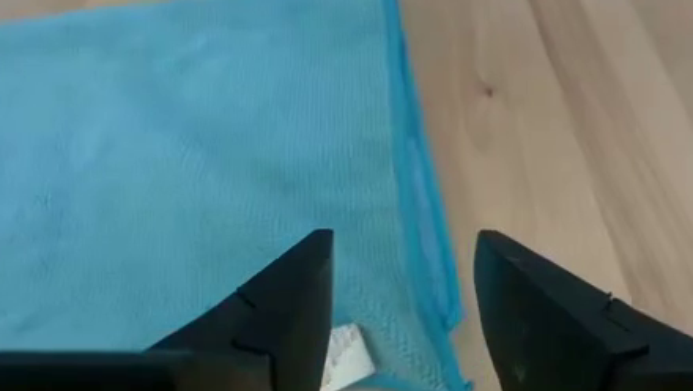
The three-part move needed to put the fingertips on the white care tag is 1.4 cm to the left, 6.4 cm down and 3.9 cm forward.
